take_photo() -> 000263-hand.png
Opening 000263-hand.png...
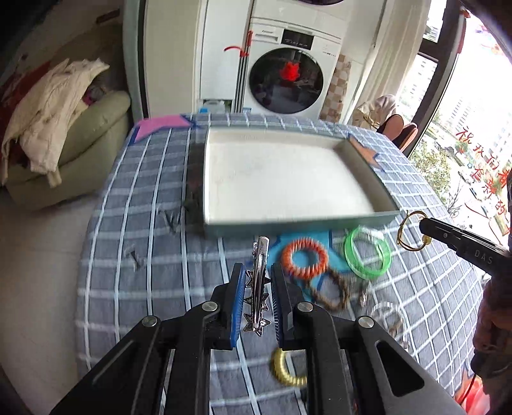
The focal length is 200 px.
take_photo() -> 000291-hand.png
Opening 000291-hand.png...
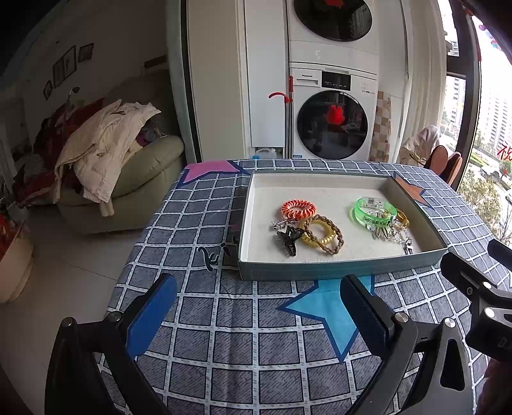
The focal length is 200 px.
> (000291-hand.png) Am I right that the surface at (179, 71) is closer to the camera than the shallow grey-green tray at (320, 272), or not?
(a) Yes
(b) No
b
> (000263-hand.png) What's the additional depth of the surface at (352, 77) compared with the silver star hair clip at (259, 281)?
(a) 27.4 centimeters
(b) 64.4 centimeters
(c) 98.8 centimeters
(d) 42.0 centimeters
c
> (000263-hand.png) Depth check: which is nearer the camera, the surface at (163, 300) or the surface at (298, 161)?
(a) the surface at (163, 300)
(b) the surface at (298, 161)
a
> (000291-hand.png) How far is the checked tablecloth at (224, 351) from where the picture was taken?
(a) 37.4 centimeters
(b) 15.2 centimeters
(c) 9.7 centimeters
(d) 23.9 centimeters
b
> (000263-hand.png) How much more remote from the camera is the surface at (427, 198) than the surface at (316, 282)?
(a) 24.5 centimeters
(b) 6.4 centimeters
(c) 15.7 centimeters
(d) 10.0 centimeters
c
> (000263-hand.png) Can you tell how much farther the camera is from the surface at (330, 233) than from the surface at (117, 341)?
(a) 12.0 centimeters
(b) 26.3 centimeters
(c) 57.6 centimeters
a
